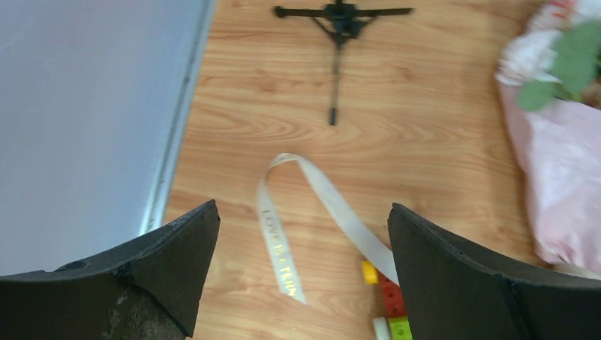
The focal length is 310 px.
[INFO] the pink paper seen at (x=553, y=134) left/right of gripper: Right
[INFO] the cream ribbon lateral position vs fingertips: Right: 3.0 in
[INFO] fingertips to the tripod: 10.9 in
[INFO] the cream ribbon approach depth from the jaw tips: 2.8 in
[INFO] the pink paper offset from the gripper tips along pointing direction: 5.2 in
